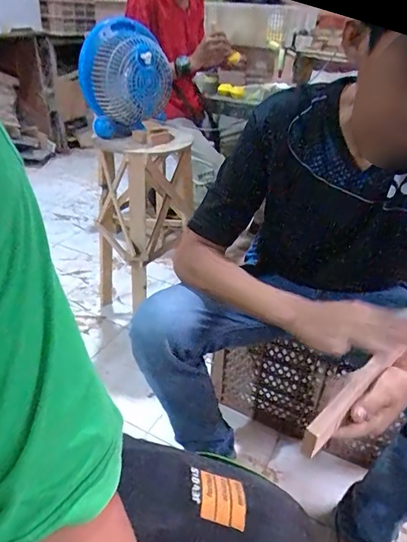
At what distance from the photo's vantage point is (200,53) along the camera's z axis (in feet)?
6.94

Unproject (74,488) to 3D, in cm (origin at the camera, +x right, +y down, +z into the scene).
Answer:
(-8.7, 14.6, 28.7)

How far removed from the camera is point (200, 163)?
1658 mm

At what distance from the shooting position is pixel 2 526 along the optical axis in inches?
10.52

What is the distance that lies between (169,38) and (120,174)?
0.99 m

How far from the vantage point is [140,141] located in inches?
46.46

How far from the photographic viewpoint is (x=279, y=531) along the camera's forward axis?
409 mm

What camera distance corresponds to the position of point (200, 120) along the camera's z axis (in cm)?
214.9

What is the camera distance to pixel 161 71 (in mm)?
1154

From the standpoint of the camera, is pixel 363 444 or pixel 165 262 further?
pixel 165 262

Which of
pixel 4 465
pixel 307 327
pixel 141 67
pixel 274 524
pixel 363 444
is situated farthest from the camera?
pixel 141 67

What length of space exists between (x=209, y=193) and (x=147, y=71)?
622mm

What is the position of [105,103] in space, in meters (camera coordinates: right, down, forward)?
(-0.264, -0.454, 1.155)

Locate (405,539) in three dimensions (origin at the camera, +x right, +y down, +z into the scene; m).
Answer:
(0.420, 0.558, 0.887)

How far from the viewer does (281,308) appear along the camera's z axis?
0.61 metres

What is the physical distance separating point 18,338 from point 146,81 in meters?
1.04

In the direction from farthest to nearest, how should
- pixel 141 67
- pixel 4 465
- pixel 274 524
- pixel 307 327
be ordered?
pixel 141 67 → pixel 307 327 → pixel 274 524 → pixel 4 465

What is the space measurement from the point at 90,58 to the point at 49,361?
1.03 m

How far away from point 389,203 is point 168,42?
1519 mm

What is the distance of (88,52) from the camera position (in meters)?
1.09

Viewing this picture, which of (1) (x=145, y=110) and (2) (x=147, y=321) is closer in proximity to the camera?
(2) (x=147, y=321)

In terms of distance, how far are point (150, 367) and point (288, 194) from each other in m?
0.68

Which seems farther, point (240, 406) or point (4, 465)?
point (240, 406)
